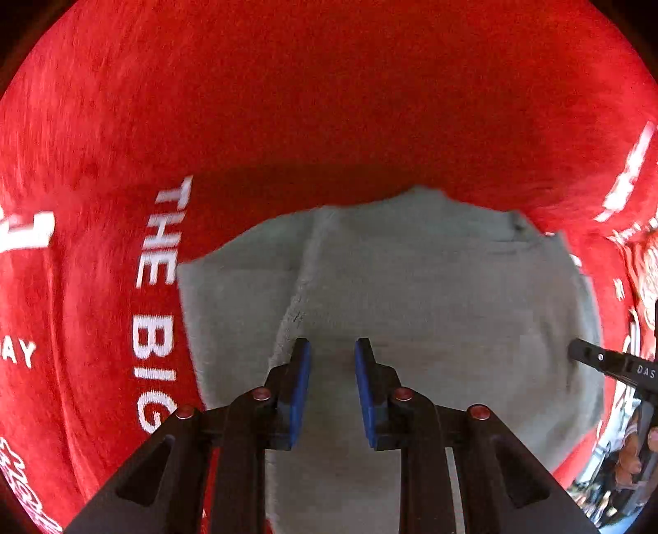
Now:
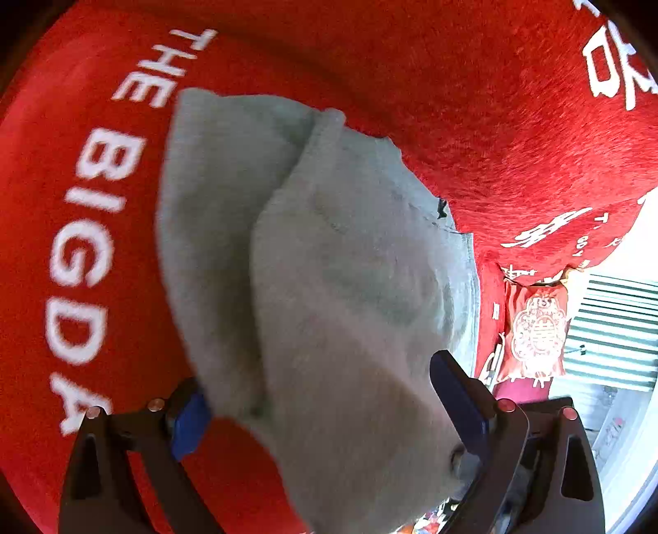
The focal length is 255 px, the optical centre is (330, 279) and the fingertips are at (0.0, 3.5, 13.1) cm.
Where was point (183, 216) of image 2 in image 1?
[215, 386]
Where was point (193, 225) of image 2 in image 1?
[225, 392]
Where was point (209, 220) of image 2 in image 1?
[236, 384]
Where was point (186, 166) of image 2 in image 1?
[202, 345]
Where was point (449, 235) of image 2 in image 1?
[535, 250]
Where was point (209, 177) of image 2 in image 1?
[225, 347]
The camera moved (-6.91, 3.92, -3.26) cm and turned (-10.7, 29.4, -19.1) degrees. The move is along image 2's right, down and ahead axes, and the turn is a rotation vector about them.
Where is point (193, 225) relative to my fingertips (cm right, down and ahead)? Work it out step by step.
Match in image 1: (225, 392)
Lens distortion: too large to triangulate
Depth ≈ 11.8 cm
Right of the camera ≈ -7.2 cm
Down from the camera ≈ -2.9 cm
Offset = (right, down, depth) − fingertips = (-7.2, -2.9, 11.8) − (0.0, 3.5, 13.1) = (-7.2, -6.4, -1.3) cm
Between the fingers? no
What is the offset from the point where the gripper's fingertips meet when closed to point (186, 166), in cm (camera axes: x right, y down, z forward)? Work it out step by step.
Match in image 1: (202, 345)
Lens distortion: large, but it has little effect on this depth
Corrected for the turn = (202, 345) rotated by (10.7, -29.4, 19.1) degrees = (-59, 218)
Disparity in x = -59 − 186 = -245 px
Pixels from centre = -59 − 330 = -389 px
Depth = (focal length × move right − pixels from centre × move ahead) / disparity = (255 × (-6.91) − (-389) × (-3.26)) / (-245) = (-1762.05 − 1268.14) / (-245) = -3030.19 / (-245) = 12.4 cm
Right of the camera ≈ -8.7 cm
Down from the camera ≈ -6.9 cm
Offset = (right, down, depth) − fingertips = (-8.7, -6.9, 12.4) − (0.0, 3.5, 13.1) = (-8.7, -10.4, -0.7) cm
Between the fingers? no
